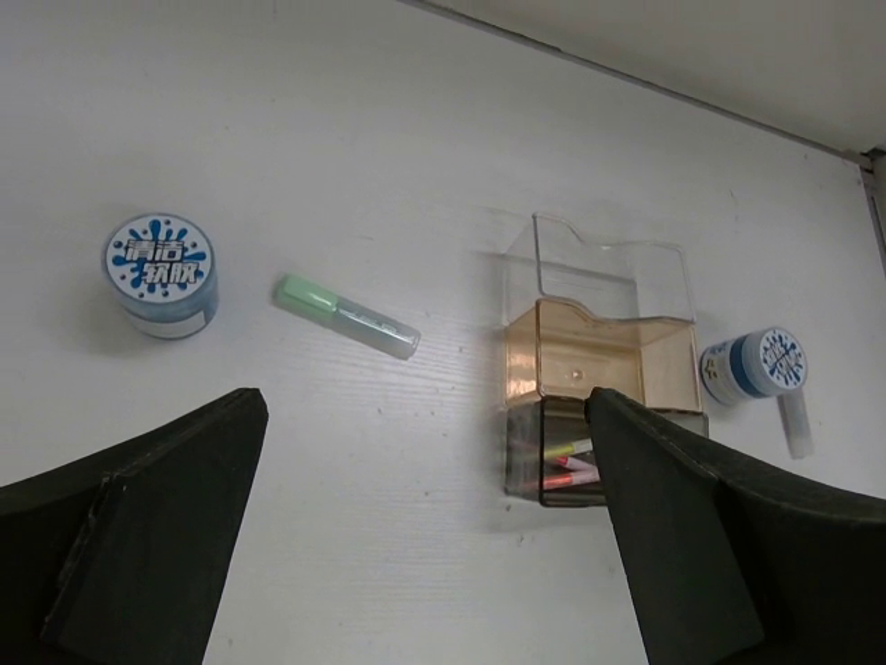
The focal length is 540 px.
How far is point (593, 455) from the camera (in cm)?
47.0
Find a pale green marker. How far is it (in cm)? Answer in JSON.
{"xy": [299, 297], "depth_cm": 40.9}
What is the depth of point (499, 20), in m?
0.600
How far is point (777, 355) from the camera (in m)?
0.500
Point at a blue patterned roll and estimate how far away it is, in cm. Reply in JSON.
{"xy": [158, 259], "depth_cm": 32.9}
